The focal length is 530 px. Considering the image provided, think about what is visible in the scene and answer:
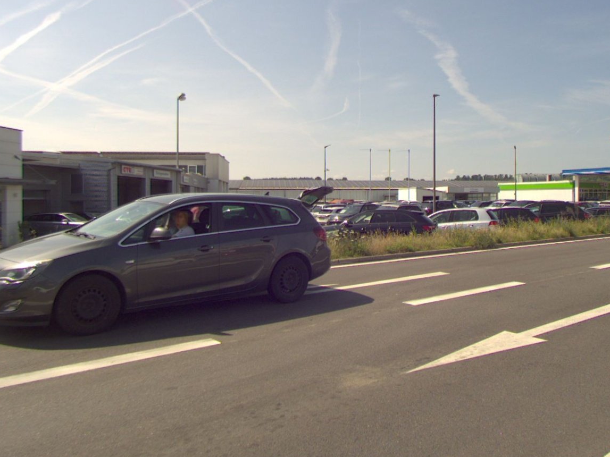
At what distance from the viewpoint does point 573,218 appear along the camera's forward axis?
719 inches

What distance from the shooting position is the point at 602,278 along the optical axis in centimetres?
951

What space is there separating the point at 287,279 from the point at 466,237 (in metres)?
8.83

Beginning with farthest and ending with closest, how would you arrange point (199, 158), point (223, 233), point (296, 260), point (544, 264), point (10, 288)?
point (199, 158)
point (544, 264)
point (296, 260)
point (223, 233)
point (10, 288)

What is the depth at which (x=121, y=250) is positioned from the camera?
5.97 m

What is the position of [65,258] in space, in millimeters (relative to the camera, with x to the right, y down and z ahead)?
(-2510, 296, 5679)

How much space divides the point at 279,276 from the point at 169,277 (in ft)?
5.29

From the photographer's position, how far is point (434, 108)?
104ft

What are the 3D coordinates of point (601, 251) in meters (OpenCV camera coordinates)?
(7.97, 0.60, 13.92)

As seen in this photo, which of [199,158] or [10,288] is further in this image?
[199,158]

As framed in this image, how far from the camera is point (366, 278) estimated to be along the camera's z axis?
9393mm

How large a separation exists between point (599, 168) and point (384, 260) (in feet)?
216

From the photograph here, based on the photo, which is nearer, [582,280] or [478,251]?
[582,280]

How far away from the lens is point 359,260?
1170 cm

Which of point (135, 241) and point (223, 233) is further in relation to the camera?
point (223, 233)

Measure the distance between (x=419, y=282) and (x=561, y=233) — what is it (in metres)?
11.2

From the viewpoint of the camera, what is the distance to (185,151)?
61503mm

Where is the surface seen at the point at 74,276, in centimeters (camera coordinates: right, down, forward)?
(-241, 47, 567)

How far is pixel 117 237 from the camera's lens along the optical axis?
6.16 meters

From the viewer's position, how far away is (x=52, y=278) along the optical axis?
18.6 ft

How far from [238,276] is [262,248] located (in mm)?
478

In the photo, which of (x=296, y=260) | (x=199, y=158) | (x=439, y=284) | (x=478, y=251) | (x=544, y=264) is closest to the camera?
(x=296, y=260)

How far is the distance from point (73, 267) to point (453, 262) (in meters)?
8.21
